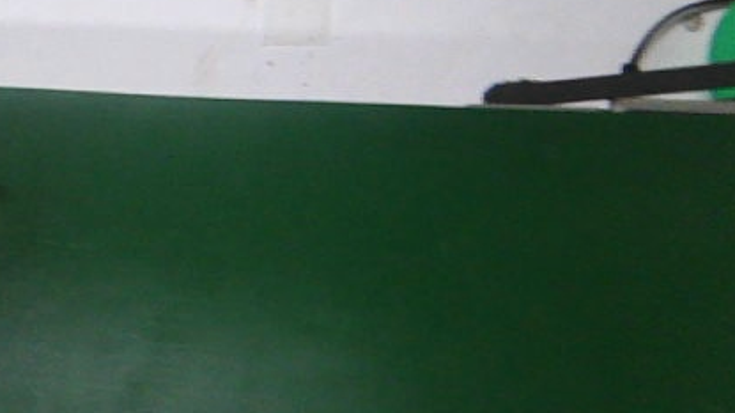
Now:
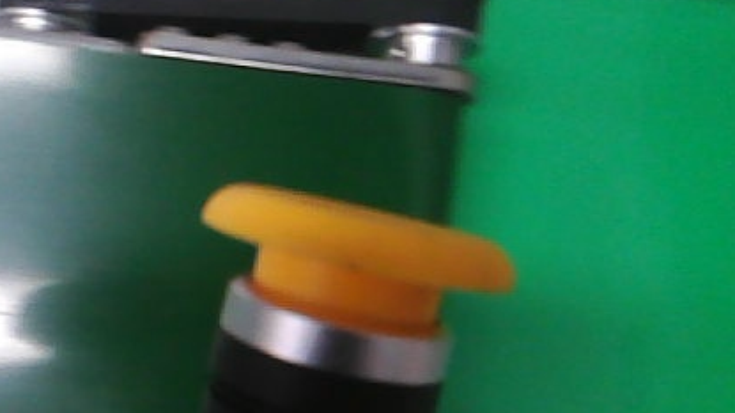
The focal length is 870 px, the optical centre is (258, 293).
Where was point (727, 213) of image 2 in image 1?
out of view
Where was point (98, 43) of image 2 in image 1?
[578, 108]
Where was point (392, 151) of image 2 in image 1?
out of view
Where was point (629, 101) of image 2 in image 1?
out of view
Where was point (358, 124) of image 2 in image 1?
out of view
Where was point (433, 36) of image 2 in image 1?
out of view
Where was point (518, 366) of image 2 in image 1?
out of view
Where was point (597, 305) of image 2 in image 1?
out of view
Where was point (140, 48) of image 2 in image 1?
[607, 107]
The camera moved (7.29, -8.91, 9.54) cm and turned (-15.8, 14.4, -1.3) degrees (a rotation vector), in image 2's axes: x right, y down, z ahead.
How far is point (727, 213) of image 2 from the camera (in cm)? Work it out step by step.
Match in image 1: out of view, so can't triangulate
Depth ≈ 29.2 cm
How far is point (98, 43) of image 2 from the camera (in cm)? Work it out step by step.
Match in image 1: (578, 108)
Lens distortion: small
Without the rotation = (578, 108) rotated by (15.8, -14.4, 1.3) degrees = (371, -140)
Parallax in x = 371 − 98 = 273 px
Pixels from centre = 371 − 258 = 113 px
Depth = (focal length × move right − pixels from centre × move ahead) ÷ parallax = (870 × 7.29 − 113 × 9.54) ÷ 273 = (6342.3 − 1078.02) ÷ 273 = 5264.28 ÷ 273 = 19.3 cm
